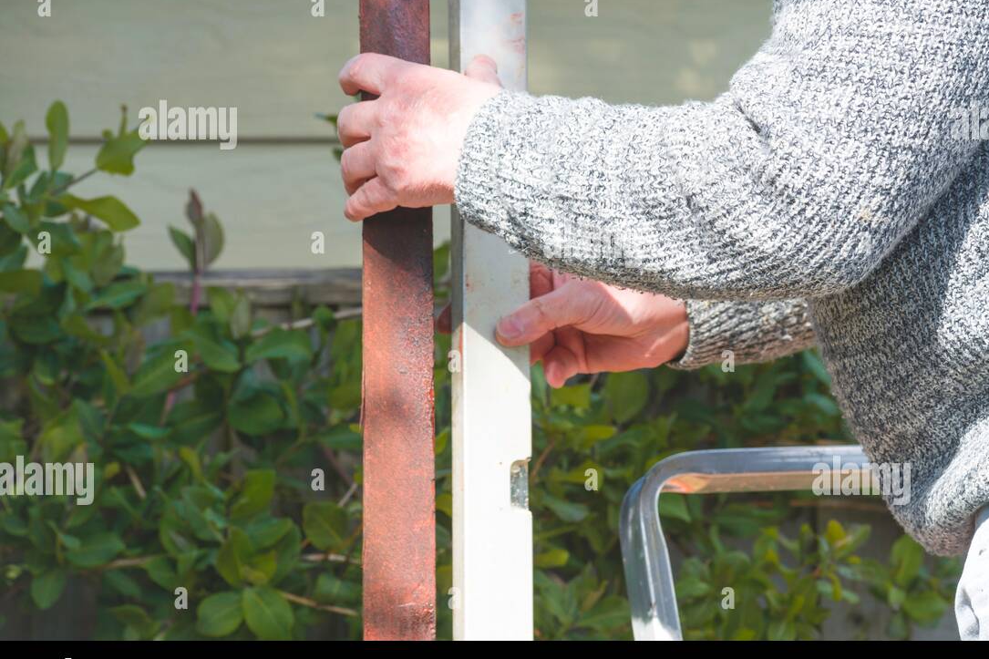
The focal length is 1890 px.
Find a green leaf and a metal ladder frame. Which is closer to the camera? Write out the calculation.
Green leaf: at (103, 210), depth ~ 173.1 cm
Metal ladder frame: at (707, 481), depth ~ 131.5 cm
Depths: 131.5 < 173.1
Closer: metal ladder frame
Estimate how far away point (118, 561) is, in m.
1.729
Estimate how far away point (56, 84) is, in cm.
219.1
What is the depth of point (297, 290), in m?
1.962
